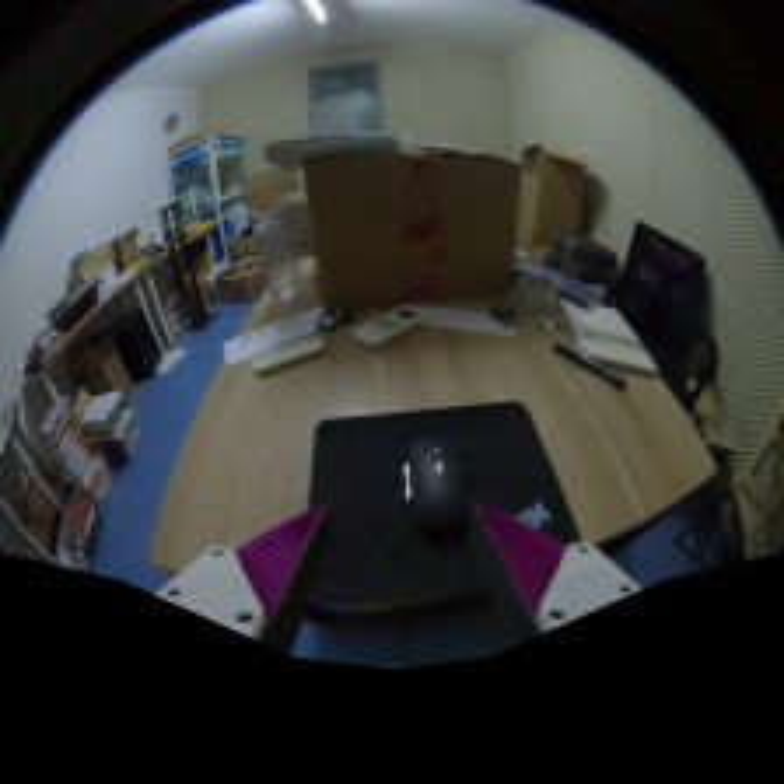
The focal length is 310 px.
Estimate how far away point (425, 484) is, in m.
0.253
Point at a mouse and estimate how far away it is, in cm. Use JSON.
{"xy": [442, 505], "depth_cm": 23.9}
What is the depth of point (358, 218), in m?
0.468
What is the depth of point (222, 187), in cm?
249.5
